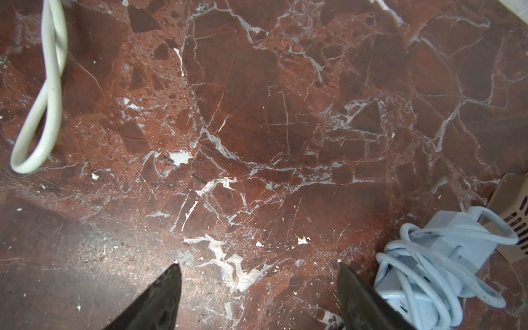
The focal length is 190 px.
Quick sanity check: is the grey-blue power strip at column 428, row 257 closer than 0.08 m to the end effector tips?
A. Yes
B. No
Answer:
B.
